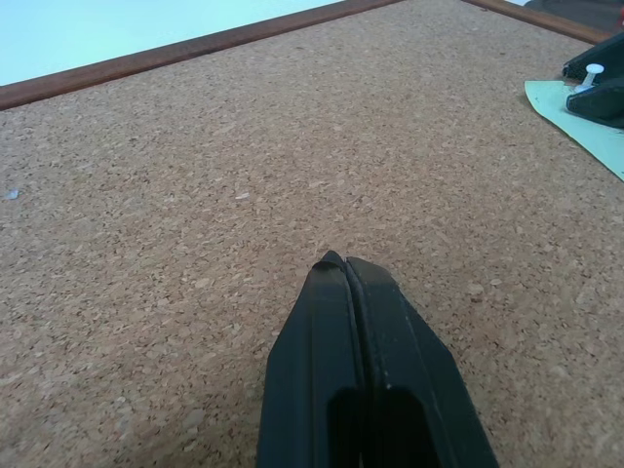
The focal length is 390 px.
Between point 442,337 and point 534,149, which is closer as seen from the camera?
point 442,337

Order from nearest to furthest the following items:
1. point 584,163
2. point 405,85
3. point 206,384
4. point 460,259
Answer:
point 206,384
point 460,259
point 584,163
point 405,85

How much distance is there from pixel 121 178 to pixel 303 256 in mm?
72

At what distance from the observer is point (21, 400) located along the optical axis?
0.275 ft

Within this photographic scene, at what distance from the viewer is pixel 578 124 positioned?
0.524 feet

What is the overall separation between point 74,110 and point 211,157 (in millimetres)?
71

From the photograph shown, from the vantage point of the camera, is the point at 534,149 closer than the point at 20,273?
No

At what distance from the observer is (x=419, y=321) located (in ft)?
0.25

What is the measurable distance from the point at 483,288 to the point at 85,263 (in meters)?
0.11

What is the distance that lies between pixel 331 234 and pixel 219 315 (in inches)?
1.61

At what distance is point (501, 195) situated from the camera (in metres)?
0.13

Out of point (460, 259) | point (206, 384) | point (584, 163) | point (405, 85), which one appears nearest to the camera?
point (206, 384)

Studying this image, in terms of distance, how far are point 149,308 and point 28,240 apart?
48 mm

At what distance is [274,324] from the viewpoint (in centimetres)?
9.7

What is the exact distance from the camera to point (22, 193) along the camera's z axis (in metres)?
0.13

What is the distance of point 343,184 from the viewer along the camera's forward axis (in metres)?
0.13

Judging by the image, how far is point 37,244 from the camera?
4.45 inches

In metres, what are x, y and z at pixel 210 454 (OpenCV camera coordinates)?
(-0.021, 0.045, 0.078)

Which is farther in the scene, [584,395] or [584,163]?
[584,163]

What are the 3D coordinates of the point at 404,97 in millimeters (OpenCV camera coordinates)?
(42, -64, 173)

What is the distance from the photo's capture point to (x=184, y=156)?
0.14 m

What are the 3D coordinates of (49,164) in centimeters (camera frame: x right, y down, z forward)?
(-9.5, -2.7, 13.8)

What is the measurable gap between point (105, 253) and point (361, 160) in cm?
9.1
